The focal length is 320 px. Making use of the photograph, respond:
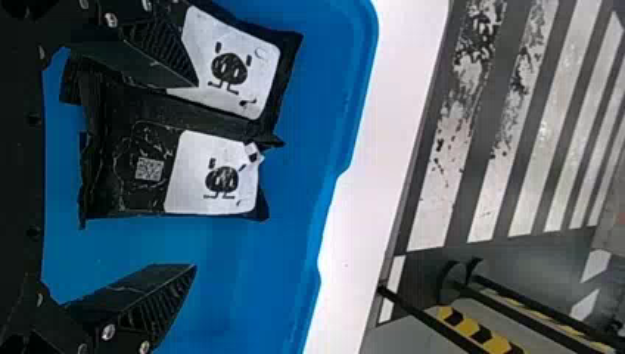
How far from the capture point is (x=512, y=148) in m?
2.381

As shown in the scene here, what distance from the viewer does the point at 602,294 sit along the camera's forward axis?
655.5 cm

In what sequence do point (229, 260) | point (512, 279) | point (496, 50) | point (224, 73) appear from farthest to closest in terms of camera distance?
point (512, 279) → point (496, 50) → point (229, 260) → point (224, 73)

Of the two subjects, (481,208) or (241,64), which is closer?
(241,64)

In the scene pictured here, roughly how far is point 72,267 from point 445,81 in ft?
5.919

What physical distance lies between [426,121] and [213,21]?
5.348 ft

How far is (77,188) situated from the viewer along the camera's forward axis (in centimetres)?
20.2

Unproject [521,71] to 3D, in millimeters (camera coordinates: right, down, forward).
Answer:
(1440, -723, 2186)

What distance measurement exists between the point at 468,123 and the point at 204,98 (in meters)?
2.003

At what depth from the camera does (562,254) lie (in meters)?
3.979

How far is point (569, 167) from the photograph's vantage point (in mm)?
3342

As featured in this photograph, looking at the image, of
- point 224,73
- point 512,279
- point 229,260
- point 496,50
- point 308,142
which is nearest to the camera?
point 224,73

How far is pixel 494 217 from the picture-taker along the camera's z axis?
247.9 cm

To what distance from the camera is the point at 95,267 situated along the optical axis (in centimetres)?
21.8

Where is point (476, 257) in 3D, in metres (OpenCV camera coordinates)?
(1.267, 0.632, 2.452)

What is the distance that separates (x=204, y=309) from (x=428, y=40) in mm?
373

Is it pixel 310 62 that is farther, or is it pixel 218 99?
pixel 310 62

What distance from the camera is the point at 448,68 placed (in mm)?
1679

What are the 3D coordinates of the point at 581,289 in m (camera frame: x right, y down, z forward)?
(4.414, 1.877, 5.192)

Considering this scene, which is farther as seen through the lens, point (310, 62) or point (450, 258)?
point (450, 258)

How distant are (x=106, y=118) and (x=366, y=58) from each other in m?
0.174

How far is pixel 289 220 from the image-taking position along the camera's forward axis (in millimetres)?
252

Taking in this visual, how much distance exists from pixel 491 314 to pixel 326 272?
2.402 meters
